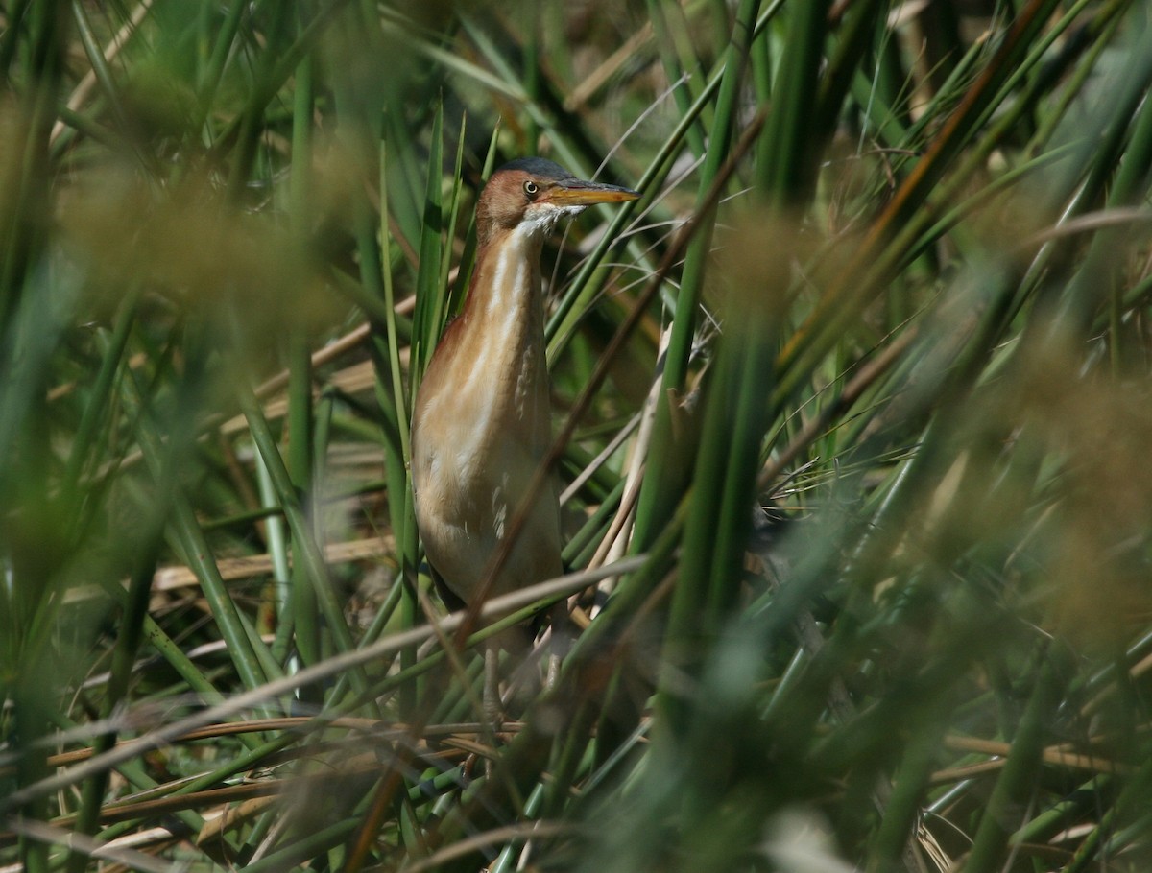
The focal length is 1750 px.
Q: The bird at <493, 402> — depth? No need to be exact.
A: The distance between the lens and the bird at <493, 402> is 828 mm.
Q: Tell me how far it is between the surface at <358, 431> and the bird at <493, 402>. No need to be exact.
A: A straight line from the surface at <358, 431> to the bird at <493, 402> would be 188 mm long.
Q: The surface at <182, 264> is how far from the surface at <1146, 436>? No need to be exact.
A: From the surface at <1146, 436> to the surface at <182, 264> it is 247 mm.
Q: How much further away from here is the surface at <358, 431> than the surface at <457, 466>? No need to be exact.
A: The surface at <358, 431> is farther from the camera than the surface at <457, 466> by 160 mm.
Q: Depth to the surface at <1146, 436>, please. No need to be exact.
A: The surface at <1146, 436> sits 448 mm from the camera.
